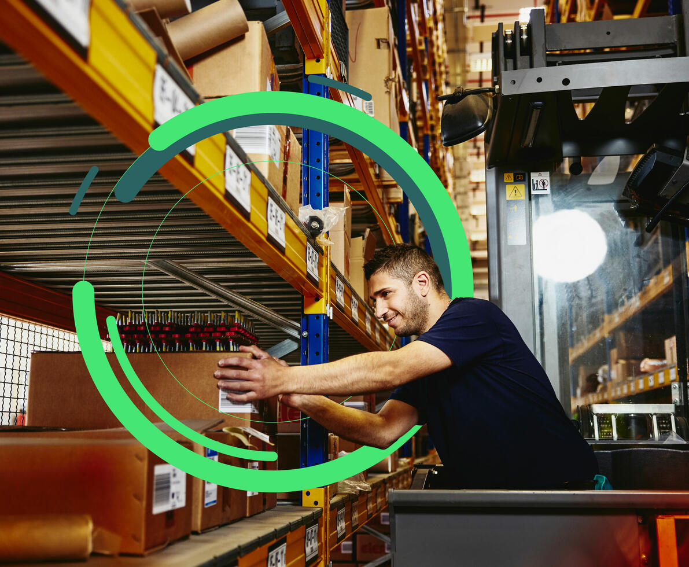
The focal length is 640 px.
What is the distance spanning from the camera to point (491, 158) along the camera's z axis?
10.5ft

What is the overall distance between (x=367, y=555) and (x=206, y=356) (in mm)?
4226

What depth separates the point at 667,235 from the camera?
323cm

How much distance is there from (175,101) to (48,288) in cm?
150

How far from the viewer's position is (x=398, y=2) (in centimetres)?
589

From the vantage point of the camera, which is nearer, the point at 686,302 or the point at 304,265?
the point at 304,265

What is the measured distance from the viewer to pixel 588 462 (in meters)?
2.39

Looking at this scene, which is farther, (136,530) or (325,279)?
(325,279)

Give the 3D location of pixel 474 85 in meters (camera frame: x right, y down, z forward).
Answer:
(3.30, -5.01, 16.17)

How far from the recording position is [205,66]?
1.93m

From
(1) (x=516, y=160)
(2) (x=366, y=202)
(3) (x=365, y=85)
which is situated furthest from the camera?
(2) (x=366, y=202)

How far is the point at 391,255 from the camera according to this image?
2904 mm

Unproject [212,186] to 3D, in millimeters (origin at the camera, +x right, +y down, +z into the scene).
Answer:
(-289, -213, 1394)

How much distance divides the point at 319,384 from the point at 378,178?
2631 mm

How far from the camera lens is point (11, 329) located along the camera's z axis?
267 centimetres

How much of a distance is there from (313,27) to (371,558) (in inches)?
181

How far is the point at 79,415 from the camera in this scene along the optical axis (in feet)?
6.67

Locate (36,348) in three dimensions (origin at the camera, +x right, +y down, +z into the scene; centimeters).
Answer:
(-140, 29, 289)

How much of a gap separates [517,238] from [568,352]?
0.62m

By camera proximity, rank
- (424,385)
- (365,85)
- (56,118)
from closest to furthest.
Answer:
(56,118) → (424,385) → (365,85)

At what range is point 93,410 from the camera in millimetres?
2027

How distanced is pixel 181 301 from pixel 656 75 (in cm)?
212
